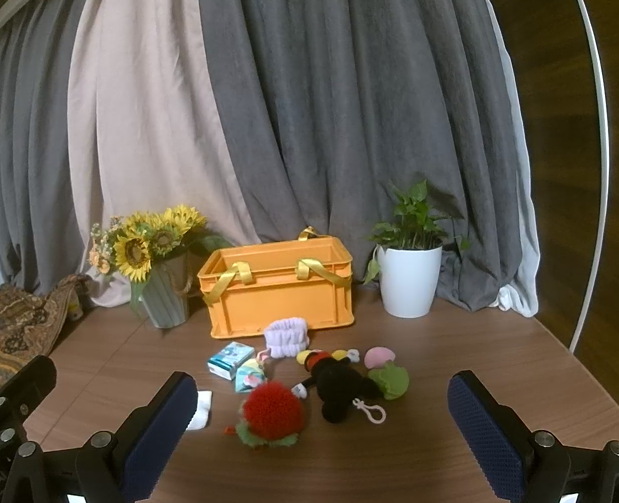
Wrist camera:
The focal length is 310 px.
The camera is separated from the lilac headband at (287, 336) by 510 millimeters.
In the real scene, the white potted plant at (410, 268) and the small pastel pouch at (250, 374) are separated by 350 millimeters, point to point.
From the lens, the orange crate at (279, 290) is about 568 millimeters away.
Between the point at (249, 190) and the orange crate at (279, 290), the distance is 326 millimeters.
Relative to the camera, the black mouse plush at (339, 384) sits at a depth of 388 millimeters.
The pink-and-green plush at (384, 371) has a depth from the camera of 405 millimeters.
